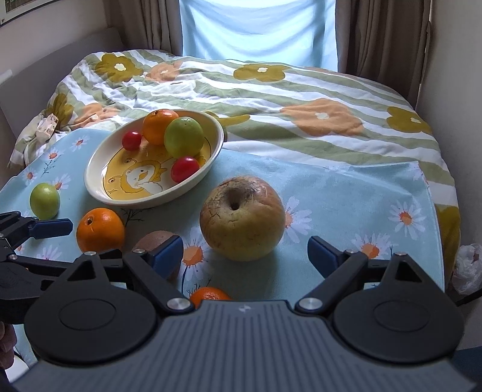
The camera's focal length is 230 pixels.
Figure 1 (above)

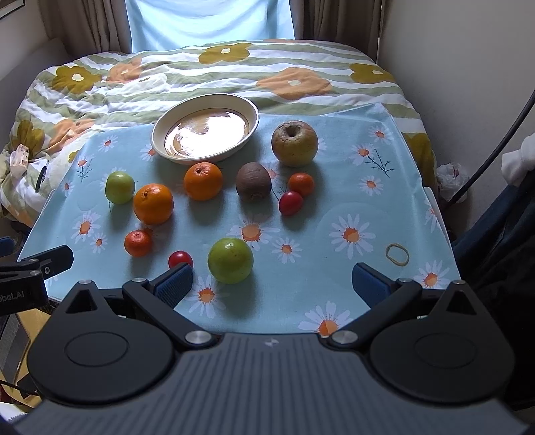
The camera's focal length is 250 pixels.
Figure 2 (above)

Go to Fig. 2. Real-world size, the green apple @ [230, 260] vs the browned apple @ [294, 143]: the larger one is the browned apple.
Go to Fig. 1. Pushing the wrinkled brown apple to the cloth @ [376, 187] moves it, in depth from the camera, farther
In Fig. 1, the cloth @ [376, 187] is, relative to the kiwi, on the right.
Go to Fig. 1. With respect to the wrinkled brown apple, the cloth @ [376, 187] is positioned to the right in the frame.
